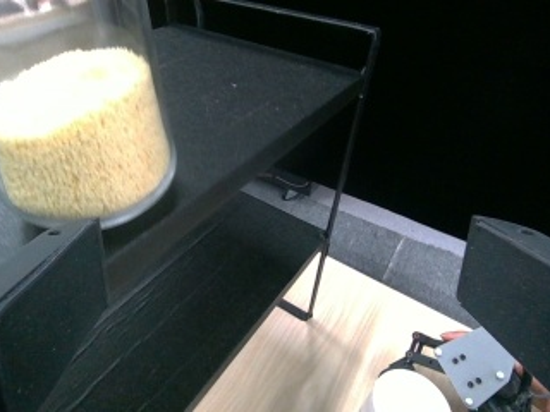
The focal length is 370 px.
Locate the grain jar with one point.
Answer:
[76,129]

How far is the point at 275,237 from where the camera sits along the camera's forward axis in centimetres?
35.1

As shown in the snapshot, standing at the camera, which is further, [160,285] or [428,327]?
[428,327]

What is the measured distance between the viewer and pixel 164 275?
0.30 m

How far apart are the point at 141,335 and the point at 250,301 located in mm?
84

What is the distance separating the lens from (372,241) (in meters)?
1.30

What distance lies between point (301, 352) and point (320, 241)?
0.16 meters

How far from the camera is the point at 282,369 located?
41.5 cm

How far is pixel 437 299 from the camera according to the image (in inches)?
44.71

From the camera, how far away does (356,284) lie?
1.710 feet

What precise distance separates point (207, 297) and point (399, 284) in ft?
3.25

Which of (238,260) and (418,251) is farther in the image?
(418,251)

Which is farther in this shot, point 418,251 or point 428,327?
point 418,251

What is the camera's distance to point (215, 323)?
0.889 feet

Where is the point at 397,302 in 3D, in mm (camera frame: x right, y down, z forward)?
(160, 128, 503)

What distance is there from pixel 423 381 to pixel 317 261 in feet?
0.88

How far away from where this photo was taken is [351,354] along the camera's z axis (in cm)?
43.9

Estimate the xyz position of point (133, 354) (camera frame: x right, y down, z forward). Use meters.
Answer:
(-0.097, 0.102, 0.246)
